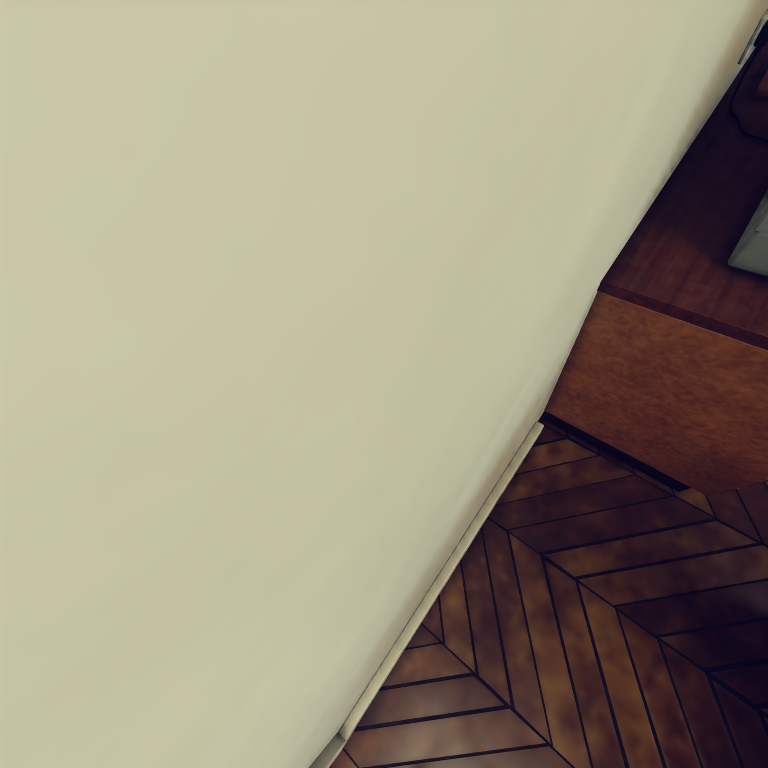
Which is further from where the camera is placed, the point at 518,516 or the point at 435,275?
the point at 518,516

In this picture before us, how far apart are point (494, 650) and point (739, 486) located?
3.121ft

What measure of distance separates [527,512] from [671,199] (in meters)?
1.12

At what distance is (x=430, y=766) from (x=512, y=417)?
4.129 feet

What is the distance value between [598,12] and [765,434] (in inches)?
43.68

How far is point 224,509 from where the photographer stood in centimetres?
13.7

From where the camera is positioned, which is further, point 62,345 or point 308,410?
point 308,410

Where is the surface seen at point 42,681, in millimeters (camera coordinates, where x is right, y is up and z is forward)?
(-104, -90, 108)

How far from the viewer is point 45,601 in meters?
0.10

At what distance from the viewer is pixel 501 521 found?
1.43 metres

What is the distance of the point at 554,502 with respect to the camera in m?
1.42

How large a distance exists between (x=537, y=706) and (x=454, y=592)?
15.76 inches

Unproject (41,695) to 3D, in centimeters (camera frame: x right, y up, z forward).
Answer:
(-10.6, -9.7, 11.0)

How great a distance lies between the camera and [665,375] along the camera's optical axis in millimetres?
914

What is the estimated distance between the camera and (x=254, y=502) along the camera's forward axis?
15.1 cm

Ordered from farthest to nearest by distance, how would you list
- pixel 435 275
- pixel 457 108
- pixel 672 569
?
pixel 672 569 → pixel 435 275 → pixel 457 108

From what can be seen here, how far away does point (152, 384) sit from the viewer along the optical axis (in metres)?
0.09

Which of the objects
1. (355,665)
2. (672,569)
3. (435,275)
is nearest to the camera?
(435,275)

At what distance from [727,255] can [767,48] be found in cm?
80.7

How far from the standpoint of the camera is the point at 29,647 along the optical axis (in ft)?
0.32

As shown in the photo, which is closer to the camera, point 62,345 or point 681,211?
point 62,345

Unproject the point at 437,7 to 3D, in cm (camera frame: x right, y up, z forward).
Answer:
(1.5, 10.8, 10.2)

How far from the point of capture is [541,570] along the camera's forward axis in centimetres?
132.8
